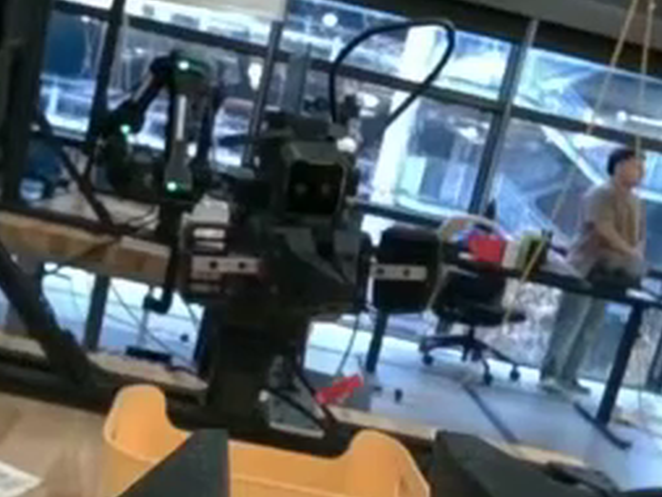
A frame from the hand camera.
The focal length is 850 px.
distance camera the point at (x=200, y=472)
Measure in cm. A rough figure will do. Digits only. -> 9
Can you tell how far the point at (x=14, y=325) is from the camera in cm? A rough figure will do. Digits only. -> 86
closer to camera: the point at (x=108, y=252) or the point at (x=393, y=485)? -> point at (x=393, y=485)
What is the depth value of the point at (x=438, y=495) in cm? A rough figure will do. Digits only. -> 10
